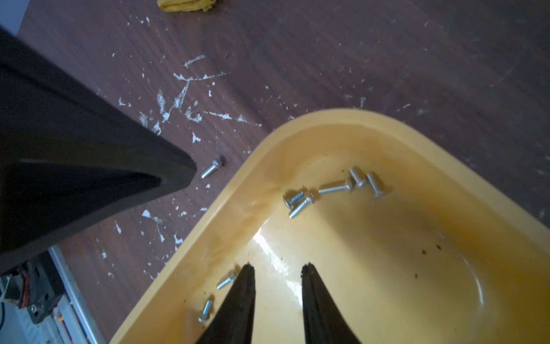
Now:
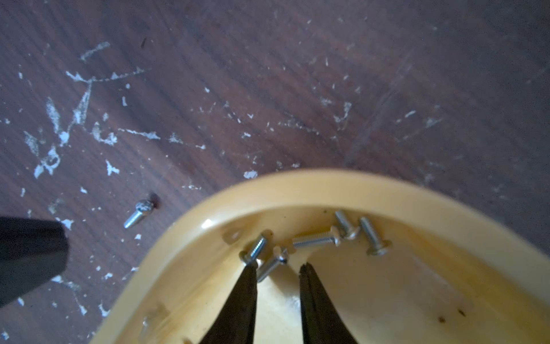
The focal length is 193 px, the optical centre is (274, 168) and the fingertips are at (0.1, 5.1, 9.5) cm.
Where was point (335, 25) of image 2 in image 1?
[357, 47]
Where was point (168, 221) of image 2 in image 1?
[230, 175]
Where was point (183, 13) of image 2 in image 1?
[256, 37]
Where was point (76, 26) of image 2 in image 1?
[184, 45]
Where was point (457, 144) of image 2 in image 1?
[440, 127]
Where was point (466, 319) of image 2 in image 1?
[441, 252]
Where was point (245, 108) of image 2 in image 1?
[291, 99]
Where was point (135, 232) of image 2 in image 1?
[206, 183]
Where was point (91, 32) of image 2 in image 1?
[193, 49]
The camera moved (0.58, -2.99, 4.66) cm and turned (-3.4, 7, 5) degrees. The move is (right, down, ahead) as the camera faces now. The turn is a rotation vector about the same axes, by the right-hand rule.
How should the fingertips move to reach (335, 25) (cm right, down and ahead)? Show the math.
Match in image 1: (357, 47)
Lens distortion: small
Without the rotation = (357, 47) rotated by (3.4, -7, -5) degrees = (322, 30)
Shift in x = 322 - 335 = -13 px
Pixels from centre = 322 - 274 = 48 px
Depth = (focal length × move right - pixels from centre × move ahead) / shift = (193 × 0.58 - 48 × 4.66) / (-13) = (111.94 - 223.68) / (-13) = -111.74 / (-13) = 8.6 cm
Right of the camera ≈ 2.7 cm
Down from the camera ≈ -6.0 cm
Offset = (right, down, depth) - fingertips = (2.7, -6.0, 8.6) - (0.1, 5.1, 9.5) = (2.6, -11.1, -0.9) cm
Between the fingers? no
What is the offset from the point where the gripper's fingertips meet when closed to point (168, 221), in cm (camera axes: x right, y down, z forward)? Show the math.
Match in image 1: (230, 175)
Lens distortion: small
Without the rotation = (230, 175) rotated by (3.4, -7, -5) degrees = (205, 169)
Shift in y = 169 - 221 = -52 px
Pixels from centre = 169 - 168 = 1 px
Depth = (focal length × move down - pixels from centre × move ahead) / shift = (193 × (-2.99) - 1 × 4.66) / (-52) = (-577.07 - 4.66) / (-52) = -581.73 / (-52) = 11.2 cm
Right of the camera ≈ -6.2 cm
Down from the camera ≈ 2.9 cm
Offset = (right, down, depth) - fingertips = (-6.2, 2.9, 11.2) - (0.1, 5.1, 9.5) = (-6.3, -2.2, 1.7) cm
Between the fingers? no
